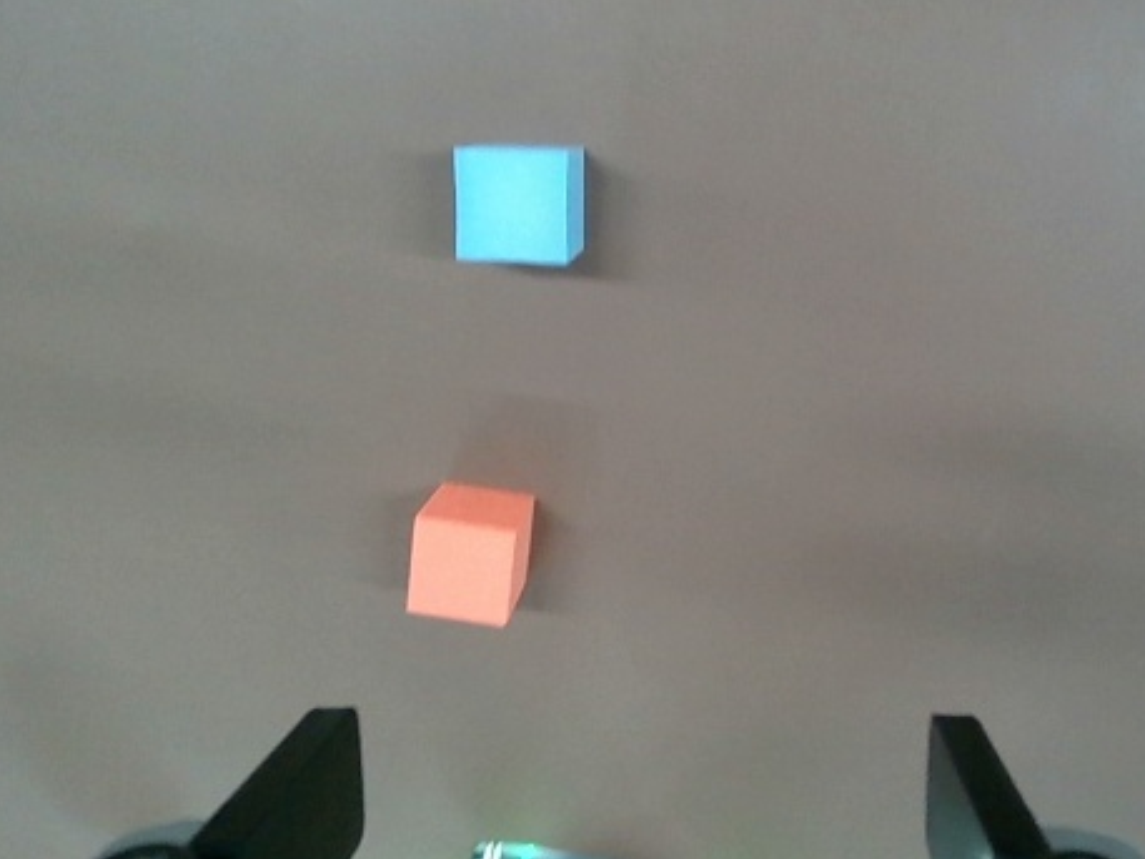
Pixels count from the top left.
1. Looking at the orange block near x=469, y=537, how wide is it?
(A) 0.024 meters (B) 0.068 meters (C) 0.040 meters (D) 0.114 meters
B
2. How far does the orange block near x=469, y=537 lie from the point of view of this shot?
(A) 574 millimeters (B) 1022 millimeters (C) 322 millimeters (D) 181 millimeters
A
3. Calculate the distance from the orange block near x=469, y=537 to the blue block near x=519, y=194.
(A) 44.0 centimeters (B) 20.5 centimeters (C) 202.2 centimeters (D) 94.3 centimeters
B
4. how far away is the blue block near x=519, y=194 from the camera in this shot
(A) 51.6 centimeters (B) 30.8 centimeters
A
